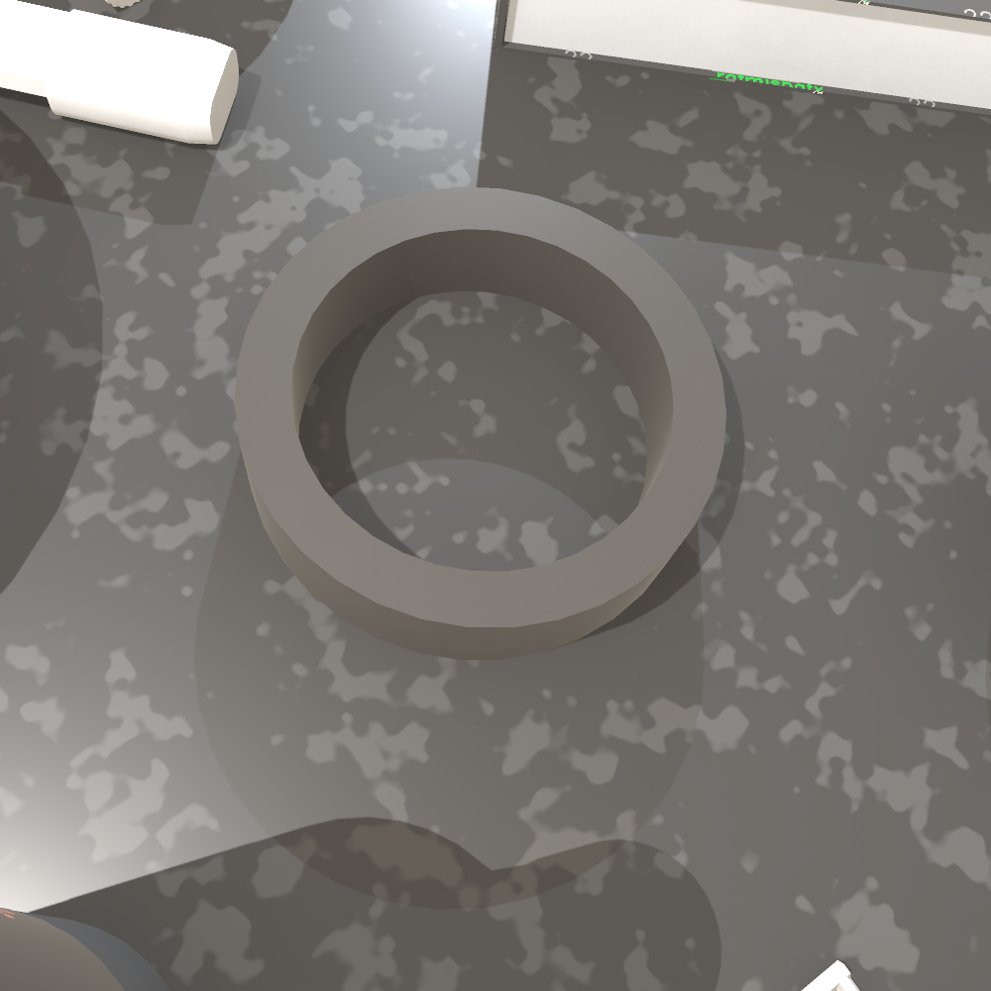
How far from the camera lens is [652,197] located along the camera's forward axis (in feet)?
0.92

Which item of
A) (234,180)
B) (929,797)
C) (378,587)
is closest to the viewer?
(378,587)

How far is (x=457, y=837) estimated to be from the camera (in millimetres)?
217

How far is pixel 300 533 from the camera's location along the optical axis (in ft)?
0.70

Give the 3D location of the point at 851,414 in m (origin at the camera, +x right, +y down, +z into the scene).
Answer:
(0.081, -0.018, 0.262)

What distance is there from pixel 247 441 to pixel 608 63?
0.15 m

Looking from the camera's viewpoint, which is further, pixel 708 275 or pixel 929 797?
pixel 708 275

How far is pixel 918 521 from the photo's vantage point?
0.25 meters

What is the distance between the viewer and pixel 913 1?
0.887 feet

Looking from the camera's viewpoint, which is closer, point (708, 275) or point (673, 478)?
point (673, 478)

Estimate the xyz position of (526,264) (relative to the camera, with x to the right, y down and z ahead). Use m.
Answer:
(0.007, -0.051, 0.251)

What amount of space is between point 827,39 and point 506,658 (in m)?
0.17

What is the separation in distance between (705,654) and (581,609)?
0.126 ft

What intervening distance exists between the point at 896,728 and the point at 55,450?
0.18 m

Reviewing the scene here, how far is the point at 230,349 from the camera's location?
0.25 m

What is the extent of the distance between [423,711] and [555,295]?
0.318 feet

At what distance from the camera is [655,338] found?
236 mm

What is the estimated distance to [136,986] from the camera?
17.6 cm

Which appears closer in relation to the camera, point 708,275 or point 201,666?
point 201,666

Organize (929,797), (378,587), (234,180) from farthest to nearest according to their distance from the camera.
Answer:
(234,180) → (929,797) → (378,587)

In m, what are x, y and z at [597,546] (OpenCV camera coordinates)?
(0.019, 0.010, 0.217)

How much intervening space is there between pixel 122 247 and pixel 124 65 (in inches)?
1.62

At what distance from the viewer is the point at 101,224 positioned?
0.855 feet
